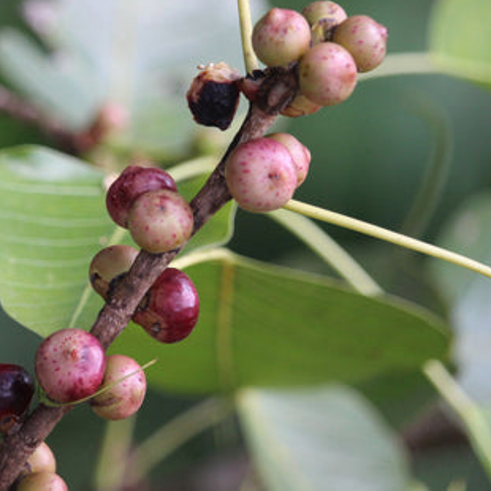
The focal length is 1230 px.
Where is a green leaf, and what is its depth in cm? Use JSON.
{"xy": [284, 333], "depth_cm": 23.2}
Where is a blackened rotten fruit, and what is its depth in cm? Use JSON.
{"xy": [214, 95], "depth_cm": 16.7}
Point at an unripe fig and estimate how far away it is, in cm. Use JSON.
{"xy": [170, 308], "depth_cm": 16.7}
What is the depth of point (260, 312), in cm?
22.9
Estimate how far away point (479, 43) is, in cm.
31.4
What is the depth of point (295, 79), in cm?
16.4
